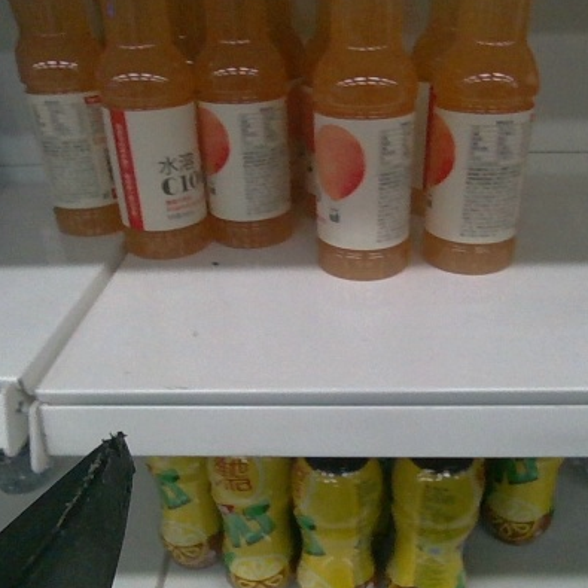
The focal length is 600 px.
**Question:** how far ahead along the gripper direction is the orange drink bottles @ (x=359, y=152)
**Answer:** around 0.280 metres

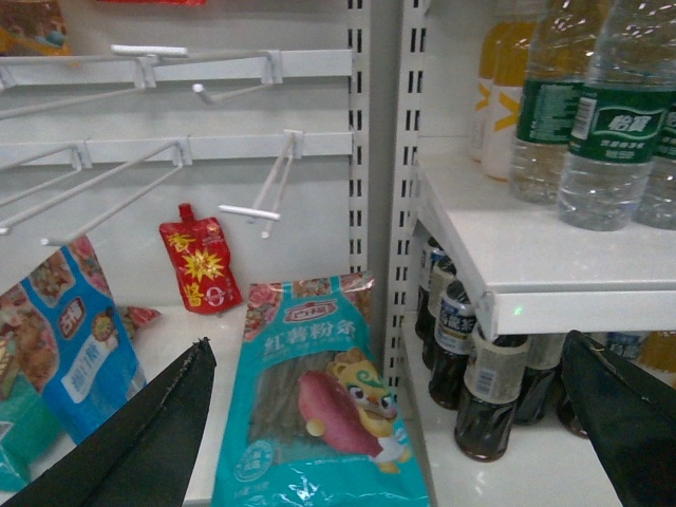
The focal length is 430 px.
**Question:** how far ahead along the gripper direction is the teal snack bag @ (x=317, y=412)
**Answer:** around 0.226 metres

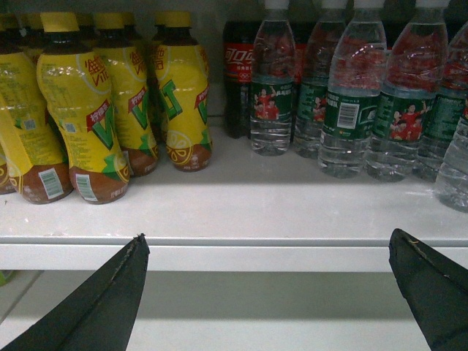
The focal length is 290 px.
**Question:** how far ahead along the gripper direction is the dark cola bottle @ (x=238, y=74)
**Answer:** around 0.414 metres

